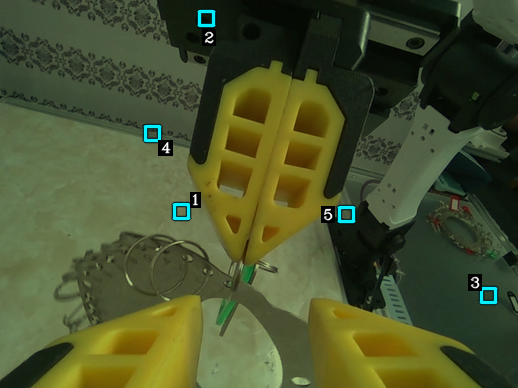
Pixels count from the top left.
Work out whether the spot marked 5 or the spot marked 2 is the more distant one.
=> The spot marked 5
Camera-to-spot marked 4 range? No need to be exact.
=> Approx. 732 mm
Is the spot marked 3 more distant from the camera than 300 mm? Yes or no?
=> Yes
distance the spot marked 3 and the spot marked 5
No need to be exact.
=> Approx. 342 mm
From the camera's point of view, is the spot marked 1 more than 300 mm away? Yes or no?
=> Yes
